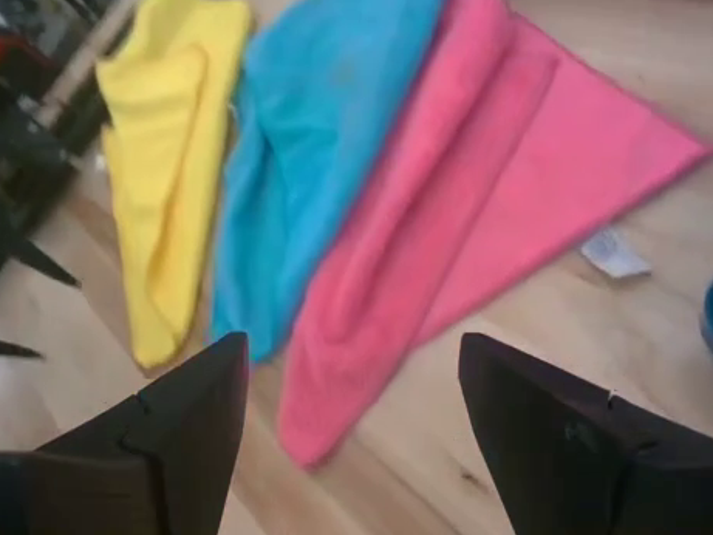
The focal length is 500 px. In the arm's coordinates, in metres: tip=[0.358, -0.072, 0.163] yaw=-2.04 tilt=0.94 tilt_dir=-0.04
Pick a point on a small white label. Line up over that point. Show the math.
Small white label: pixel (605, 251)
Where the gripper would land: (504, 441)
Offset right in the picture ≈ 0.065 m
Offset up in the picture ≈ 0.089 m
Picture right, in the arm's axes = (cos(yaw), sin(yaw)) = (cos(-2.04), sin(-2.04)) = (-0.452, -0.892)
Picture up, in the arm's axes = (-sin(yaw), cos(yaw)) = (0.892, -0.452)
Move = offset right × picture right + offset up × picture up = 0.065 × (-0.452, -0.892) + 0.089 × (0.892, -0.452) = (0.050, -0.098) m
New position = tip + move = (0.358, -0.072) + (0.050, -0.098) = (0.408, -0.170) m
Length of the move = √(0.050² + (-0.098)²) = 0.110 m
Lined up already (within 0.02 m)? 0.110 ≥ 0.02, so no
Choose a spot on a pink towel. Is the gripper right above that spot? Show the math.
Pink towel: pixel (526, 152)
Where the gripper would land: (504, 441)
Offset right in the picture ≈ 0.040 m
Offset up in the picture ≈ 0.159 m
Picture right, in the arm's axes = (cos(yaw), sin(yaw)) = (cos(-2.04), sin(-2.04)) = (-0.452, -0.892)
Picture up, in the arm's axes = (-sin(yaw), cos(yaw)) = (0.892, -0.452)
Move = offset right × picture right + offset up × picture up = 0.040 × (-0.452, -0.892) + 0.159 × (0.892, -0.452) = (0.124, -0.108) m
New position = tip + move = (0.358, -0.072) + (0.124, -0.108) = (0.482, -0.180) m
Length of the move = √(0.124² + (-0.108)²) = 0.164 m
Lined up (within 0.02 m)? 0.164 ≥ 0.02, so no
